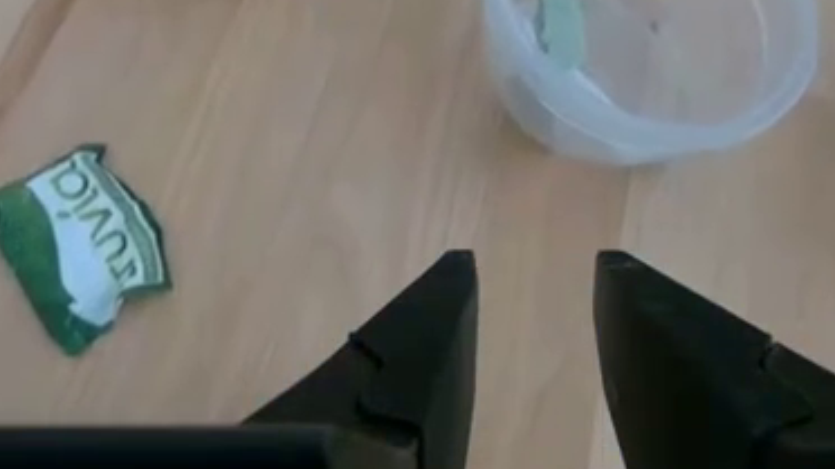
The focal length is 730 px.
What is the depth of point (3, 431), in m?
0.035
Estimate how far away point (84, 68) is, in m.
0.216
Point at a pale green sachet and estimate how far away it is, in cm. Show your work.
Pixel: (77, 232)
Edges: (40, 172), (119, 307)
Span in the image = √((119 - 40)² + (307 - 172)²) = 156 px
Physical span ≈ 4.3 cm
Distance from the camera = focal length · physical span / span in the image = 730 · 4.3 / 156 = 20.1 cm
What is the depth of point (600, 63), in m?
0.259
